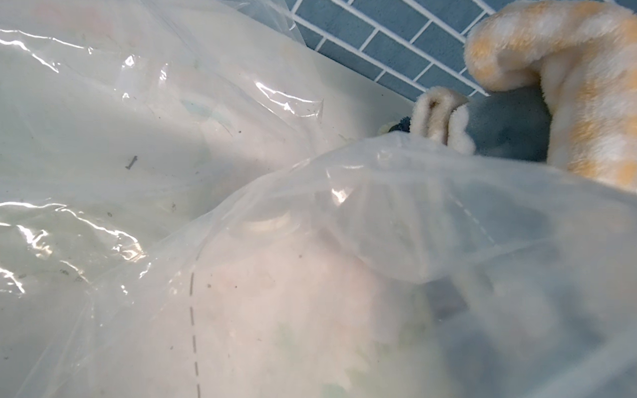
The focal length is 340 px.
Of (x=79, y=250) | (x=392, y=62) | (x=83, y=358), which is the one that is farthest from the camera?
(x=392, y=62)

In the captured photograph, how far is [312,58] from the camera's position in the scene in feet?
1.494

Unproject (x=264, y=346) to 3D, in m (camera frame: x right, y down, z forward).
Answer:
(-0.038, 0.096, 0.223)

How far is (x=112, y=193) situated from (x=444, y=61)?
532 mm

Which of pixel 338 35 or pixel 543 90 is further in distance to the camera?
pixel 338 35

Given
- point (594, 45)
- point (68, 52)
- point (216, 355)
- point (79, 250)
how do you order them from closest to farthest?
1. point (79, 250)
2. point (216, 355)
3. point (68, 52)
4. point (594, 45)

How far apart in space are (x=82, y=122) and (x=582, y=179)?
1.187ft

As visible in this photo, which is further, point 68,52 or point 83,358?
point 68,52

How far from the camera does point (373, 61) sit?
0.549 meters

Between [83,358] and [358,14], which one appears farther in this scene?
[358,14]

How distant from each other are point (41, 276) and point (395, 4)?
492mm

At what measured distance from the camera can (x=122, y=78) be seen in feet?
0.832

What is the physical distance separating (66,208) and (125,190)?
0.039 meters

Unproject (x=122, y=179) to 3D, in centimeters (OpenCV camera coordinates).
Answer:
(-13.7, -1.4, 21.5)

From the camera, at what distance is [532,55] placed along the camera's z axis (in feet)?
0.929

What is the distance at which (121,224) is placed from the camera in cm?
20.0

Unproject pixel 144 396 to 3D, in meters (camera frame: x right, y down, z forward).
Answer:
(-0.097, 0.104, 0.164)

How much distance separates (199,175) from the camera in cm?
25.9

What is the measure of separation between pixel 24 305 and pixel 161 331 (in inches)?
2.97

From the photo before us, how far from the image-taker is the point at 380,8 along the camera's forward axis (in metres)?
0.487

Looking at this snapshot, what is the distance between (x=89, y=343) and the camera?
15.8 cm

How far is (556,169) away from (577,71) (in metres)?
0.064

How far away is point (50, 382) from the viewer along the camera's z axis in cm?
13.9
